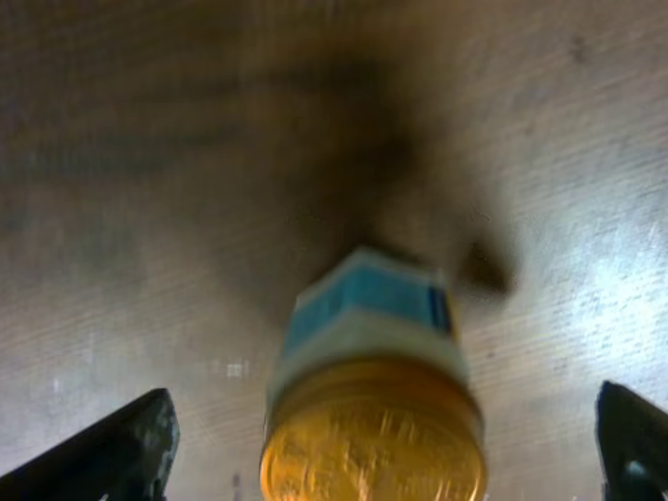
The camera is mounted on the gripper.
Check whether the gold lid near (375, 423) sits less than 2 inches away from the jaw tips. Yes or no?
yes
